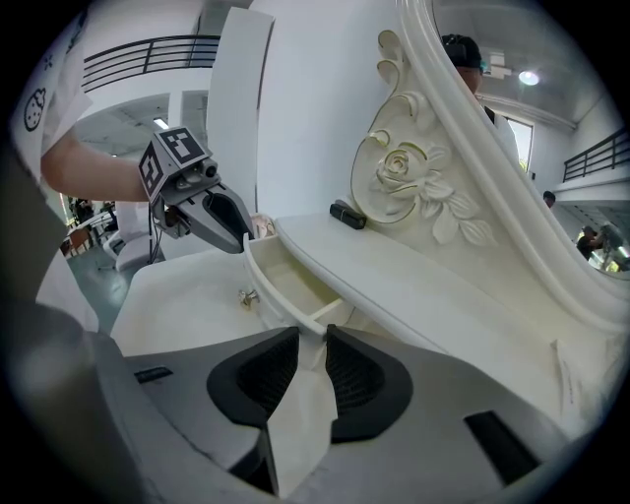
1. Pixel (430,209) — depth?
approximately 14.9 cm
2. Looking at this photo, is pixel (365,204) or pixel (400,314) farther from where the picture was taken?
pixel (365,204)
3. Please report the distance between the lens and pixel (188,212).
approximately 14.8 cm
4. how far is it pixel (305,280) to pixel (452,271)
approximately 18.9 cm
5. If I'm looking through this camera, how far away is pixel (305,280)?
approximately 19.9 cm
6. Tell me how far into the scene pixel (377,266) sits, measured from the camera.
approximately 14.1 cm
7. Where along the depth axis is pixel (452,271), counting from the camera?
approximately 14.2 cm
